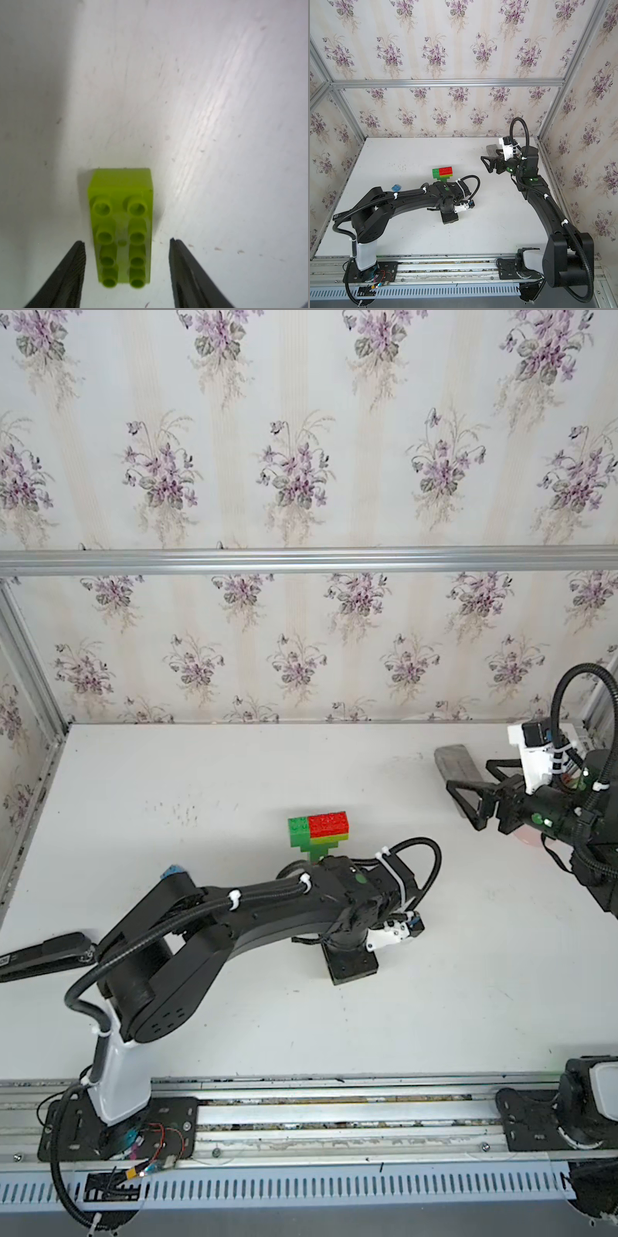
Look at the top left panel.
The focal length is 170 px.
Q: to point at the lime brick at pixel (121, 229) how must the gripper move in left right and up down
Measure in cm.
A: 0.4 left and 1.4 up
